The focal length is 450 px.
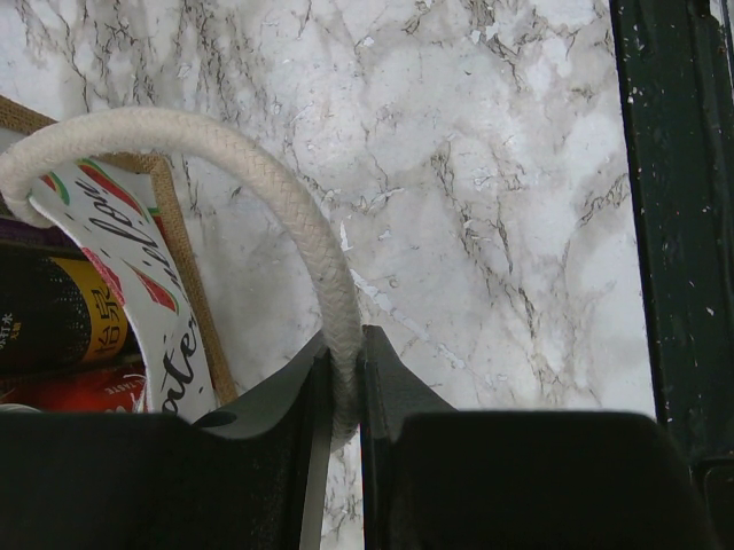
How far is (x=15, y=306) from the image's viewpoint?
0.516 ft

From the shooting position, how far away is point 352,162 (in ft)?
0.927

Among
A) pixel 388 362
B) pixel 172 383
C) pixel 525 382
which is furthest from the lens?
pixel 525 382

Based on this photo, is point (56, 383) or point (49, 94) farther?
point (49, 94)

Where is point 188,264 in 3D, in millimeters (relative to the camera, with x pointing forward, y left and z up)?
(283, 115, 11)

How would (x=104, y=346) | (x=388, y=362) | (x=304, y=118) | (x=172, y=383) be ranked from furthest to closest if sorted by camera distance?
(x=304, y=118), (x=104, y=346), (x=172, y=383), (x=388, y=362)

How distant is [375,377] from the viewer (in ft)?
0.325

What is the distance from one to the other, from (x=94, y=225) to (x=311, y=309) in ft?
0.423

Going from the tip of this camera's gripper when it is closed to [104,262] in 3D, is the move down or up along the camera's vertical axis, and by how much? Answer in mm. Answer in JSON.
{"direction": "up", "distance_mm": 25}

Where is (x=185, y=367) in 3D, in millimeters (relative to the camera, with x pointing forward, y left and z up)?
(173, 72, -33)

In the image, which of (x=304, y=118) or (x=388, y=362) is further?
(x=304, y=118)

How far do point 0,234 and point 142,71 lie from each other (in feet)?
0.588

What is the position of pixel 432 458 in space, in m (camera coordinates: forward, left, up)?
(0.032, -0.004, -0.013)

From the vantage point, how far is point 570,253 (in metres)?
0.269

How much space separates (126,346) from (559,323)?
23.6 centimetres

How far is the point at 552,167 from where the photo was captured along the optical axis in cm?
27.3

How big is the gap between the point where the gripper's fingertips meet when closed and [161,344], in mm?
67

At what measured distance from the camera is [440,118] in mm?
280

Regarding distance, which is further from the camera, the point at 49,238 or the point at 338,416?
the point at 49,238

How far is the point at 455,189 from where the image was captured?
276mm

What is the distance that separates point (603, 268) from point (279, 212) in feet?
0.747

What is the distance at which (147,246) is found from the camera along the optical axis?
210mm

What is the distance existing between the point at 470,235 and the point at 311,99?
0.439ft

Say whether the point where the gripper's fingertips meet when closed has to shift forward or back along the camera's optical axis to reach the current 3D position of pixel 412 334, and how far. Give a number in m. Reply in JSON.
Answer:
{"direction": "forward", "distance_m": 0.124}

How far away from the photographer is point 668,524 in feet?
0.097

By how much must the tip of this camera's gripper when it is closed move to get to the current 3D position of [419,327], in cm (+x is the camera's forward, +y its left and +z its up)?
(12.4, -3.6, -0.9)

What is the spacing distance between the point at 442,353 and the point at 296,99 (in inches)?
7.30
